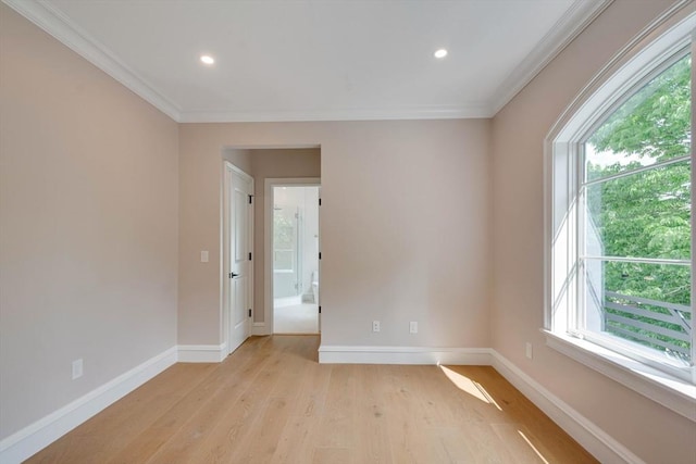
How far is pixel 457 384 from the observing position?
2.47 meters

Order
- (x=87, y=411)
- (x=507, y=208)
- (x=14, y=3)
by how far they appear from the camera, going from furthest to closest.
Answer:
1. (x=507, y=208)
2. (x=87, y=411)
3. (x=14, y=3)

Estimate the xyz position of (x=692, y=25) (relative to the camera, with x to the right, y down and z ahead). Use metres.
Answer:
(1.49, -0.89, 1.20)

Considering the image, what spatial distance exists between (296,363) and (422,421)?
1.42 metres

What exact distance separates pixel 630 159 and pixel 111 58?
3.57 metres

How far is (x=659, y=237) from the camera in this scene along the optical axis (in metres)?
1.42

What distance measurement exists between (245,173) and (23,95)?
2.02m

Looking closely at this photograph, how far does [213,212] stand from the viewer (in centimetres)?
296

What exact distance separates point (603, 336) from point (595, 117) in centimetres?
139

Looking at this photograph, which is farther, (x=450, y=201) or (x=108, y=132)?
(x=450, y=201)

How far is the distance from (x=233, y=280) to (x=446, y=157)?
275cm

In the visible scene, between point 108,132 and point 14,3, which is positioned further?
point 108,132

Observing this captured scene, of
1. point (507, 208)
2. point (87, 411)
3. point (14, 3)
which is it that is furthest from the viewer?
point (507, 208)

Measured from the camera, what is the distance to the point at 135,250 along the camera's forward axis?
2.41 metres

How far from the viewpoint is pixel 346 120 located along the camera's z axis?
293 centimetres

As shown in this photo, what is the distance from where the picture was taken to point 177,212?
295 cm

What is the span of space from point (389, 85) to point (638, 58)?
5.20 ft

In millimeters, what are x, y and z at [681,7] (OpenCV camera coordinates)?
(1429, -965, 1187)

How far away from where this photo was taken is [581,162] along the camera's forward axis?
1.94 m

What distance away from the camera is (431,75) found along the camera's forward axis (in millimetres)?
2322

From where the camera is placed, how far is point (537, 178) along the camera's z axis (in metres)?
2.15

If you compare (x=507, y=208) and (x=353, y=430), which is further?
(x=507, y=208)

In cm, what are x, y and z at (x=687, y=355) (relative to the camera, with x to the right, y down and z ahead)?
(159, 58, 130)
